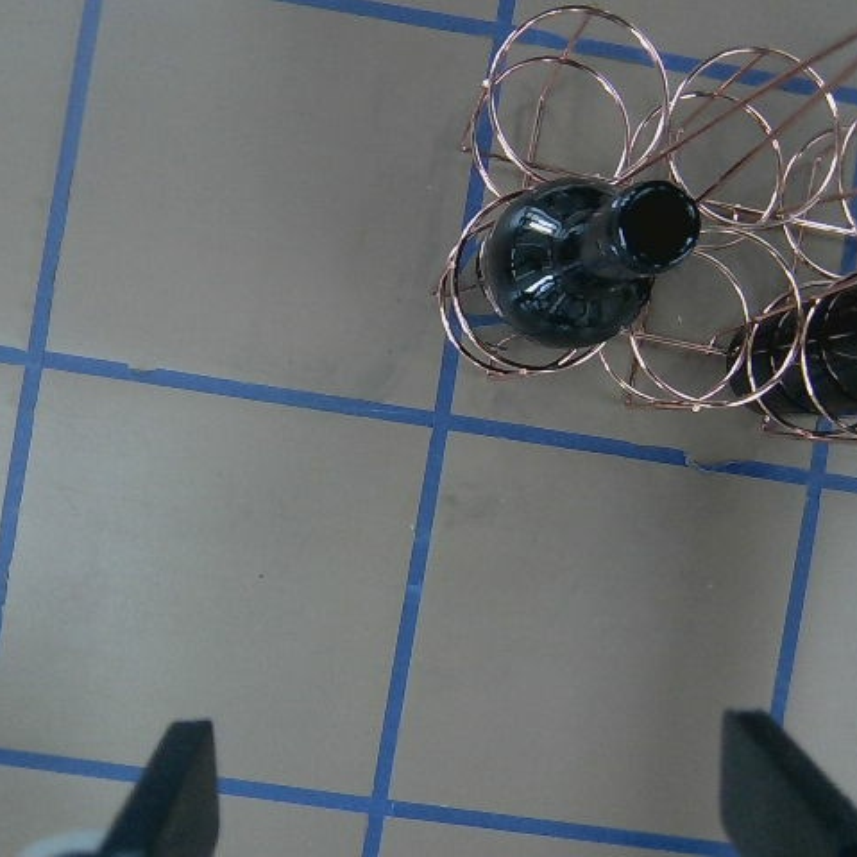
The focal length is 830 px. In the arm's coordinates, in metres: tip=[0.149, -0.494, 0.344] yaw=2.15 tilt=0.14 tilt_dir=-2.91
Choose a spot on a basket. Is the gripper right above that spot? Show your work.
Basket: at (666, 124)
Where the gripper would land: (397, 545)
Error right in the picture: about 0.156 m
Error up in the picture: about 0.240 m
Picture right, in the arm's axes = (cos(yaw), sin(yaw)) = (cos(2.15), sin(2.15)) = (-0.547, 0.837)
Picture up, in the arm's axes = (-sin(yaw), cos(yaw)) = (-0.837, -0.547)
Move = error right * picture right + error up * picture up = 0.156 * (-0.547, 0.837) + 0.240 * (-0.837, -0.547) = (-0.286, -0.001) m
New position = tip + move = (0.149, -0.494) + (-0.286, -0.001) = (-0.137, -0.495) m
Distance to move = sqrt((-0.286)^2 + (-0.001)^2) = 0.286 m
Lined up (within 0.02 m)? 0.286 >= 0.02, so no
